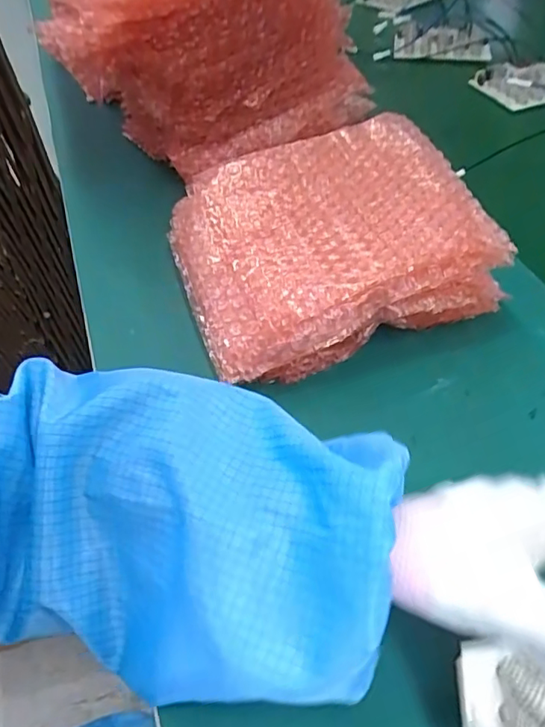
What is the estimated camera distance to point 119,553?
28.1 centimetres

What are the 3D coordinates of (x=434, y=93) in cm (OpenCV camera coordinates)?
(20.3, -33.9, 69.9)

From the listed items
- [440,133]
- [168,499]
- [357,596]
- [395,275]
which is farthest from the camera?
[440,133]

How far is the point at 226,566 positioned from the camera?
0.241 metres

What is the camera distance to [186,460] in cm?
26.3

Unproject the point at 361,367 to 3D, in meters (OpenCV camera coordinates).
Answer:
(0.063, 0.003, 0.393)

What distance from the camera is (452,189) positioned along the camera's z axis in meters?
0.398

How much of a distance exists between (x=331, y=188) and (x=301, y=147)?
47mm

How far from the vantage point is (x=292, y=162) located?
43.9 cm

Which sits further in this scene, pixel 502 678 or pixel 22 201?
pixel 22 201

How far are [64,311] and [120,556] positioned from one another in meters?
0.749

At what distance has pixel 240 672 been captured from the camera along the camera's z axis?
0.736ft

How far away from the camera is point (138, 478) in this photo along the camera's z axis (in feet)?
0.891

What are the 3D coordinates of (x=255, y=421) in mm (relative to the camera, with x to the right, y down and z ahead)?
(-9, 29, 283)

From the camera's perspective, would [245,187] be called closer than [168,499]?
No

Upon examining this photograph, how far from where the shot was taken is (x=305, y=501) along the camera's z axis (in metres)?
0.246

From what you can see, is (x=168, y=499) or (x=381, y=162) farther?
(x=381, y=162)

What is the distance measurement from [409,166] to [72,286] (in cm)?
67.4

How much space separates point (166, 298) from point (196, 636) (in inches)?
30.73

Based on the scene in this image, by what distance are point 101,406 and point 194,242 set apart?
18.0cm

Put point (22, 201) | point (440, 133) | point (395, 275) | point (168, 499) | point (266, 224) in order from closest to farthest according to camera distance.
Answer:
point (168, 499) → point (395, 275) → point (266, 224) → point (440, 133) → point (22, 201)

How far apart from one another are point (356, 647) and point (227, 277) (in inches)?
10.17

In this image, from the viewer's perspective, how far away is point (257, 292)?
0.373m
